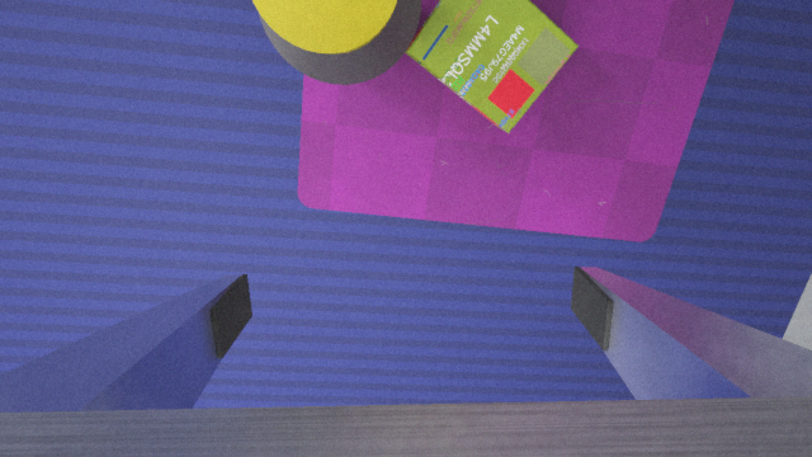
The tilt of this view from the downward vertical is 21 degrees.
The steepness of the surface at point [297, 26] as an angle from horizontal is 0 degrees.
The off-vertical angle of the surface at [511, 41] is 90 degrees.
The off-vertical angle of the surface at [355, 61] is 19 degrees.
